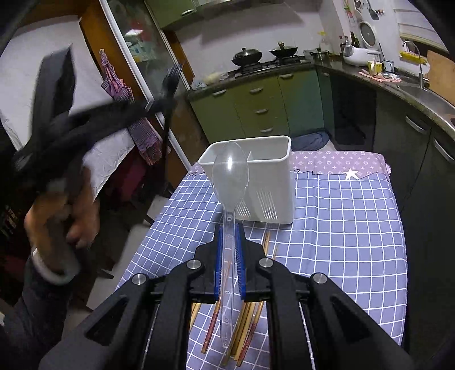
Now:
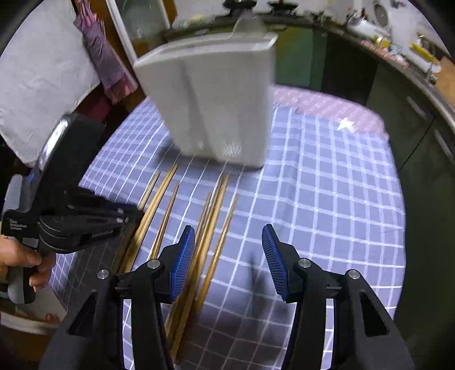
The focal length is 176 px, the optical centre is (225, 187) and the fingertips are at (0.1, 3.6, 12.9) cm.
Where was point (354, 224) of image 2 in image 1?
[359, 252]
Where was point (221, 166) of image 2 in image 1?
[263, 226]
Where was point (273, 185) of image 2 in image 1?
[300, 235]
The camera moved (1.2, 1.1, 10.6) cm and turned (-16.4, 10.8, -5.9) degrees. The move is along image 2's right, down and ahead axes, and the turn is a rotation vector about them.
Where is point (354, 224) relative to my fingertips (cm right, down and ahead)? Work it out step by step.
Same point in image 1: (359, 252)
Lens distortion: too large to triangulate
Depth by eye ≈ 17.0 cm
Right of the camera ≈ 15.8 cm
Down from the camera ≈ 4.5 cm
Offset = (right, down, depth) - fingertips = (15.8, 4.5, 17.0) - (0.1, 3.6, 12.9) = (15.7, 0.9, 4.1) cm
Between the fingers? no
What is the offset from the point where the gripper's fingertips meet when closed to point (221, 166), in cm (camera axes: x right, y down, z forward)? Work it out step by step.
Same point in image 1: (263, 226)
Lens distortion: too large to triangulate
Depth by eye ≈ 24.2 cm
Right of the camera = (x - centre x) · depth / focal length = (221 - 225) · 24.2 / 176 = -0.5 cm
Down from the camera = (y - centre y) · depth / focal length = (166 - 187) · 24.2 / 176 = -2.9 cm
Offset = (right, down, depth) - fingertips = (-0.5, -2.9, 24.2) - (0.1, 3.6, 12.9) = (-0.6, -6.5, 11.3) cm
Between the fingers? no
